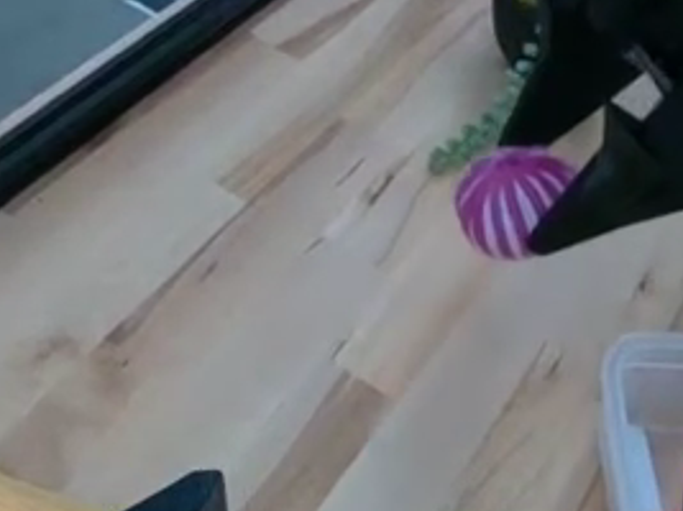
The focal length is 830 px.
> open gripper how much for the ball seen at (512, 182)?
3.9 cm.
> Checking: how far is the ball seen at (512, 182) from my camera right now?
35.0 cm.
